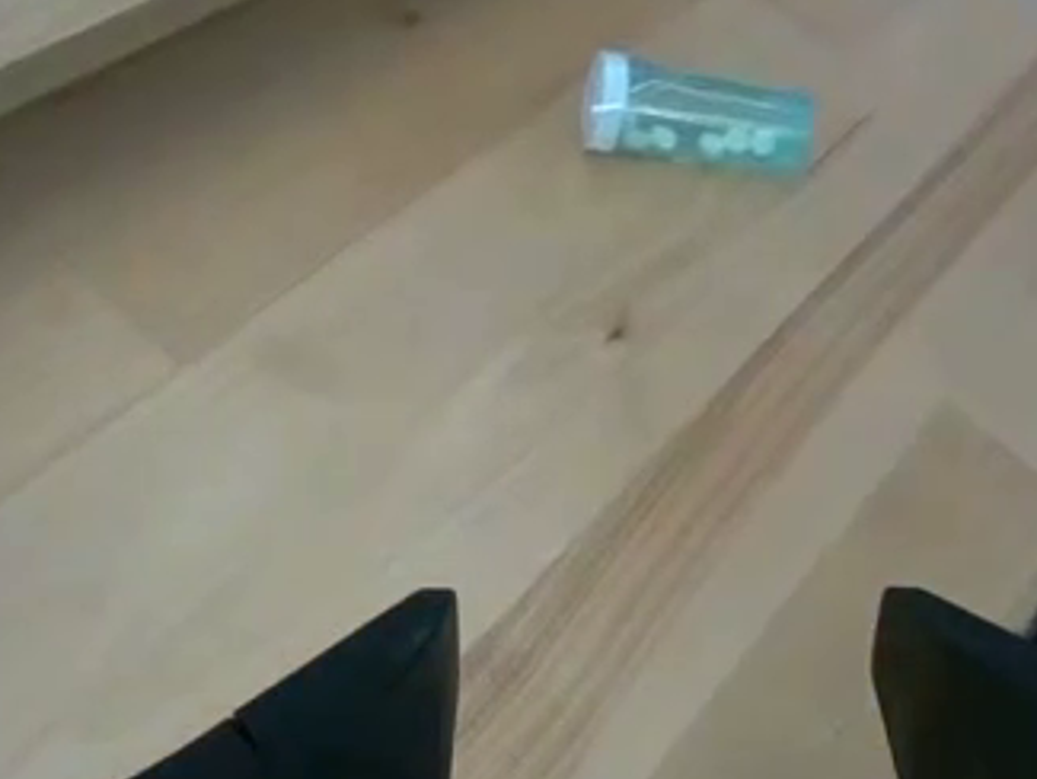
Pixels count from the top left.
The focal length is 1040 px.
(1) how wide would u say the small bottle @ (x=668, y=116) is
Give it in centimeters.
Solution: 2.3 centimeters.
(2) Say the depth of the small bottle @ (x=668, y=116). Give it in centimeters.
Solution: 29.0 centimeters.
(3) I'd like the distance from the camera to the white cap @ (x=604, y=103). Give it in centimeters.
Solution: 28.2 centimeters.
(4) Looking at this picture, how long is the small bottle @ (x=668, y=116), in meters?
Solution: 0.068 meters.
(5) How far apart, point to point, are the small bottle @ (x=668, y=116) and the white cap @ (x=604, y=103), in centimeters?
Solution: 2.0 centimeters.
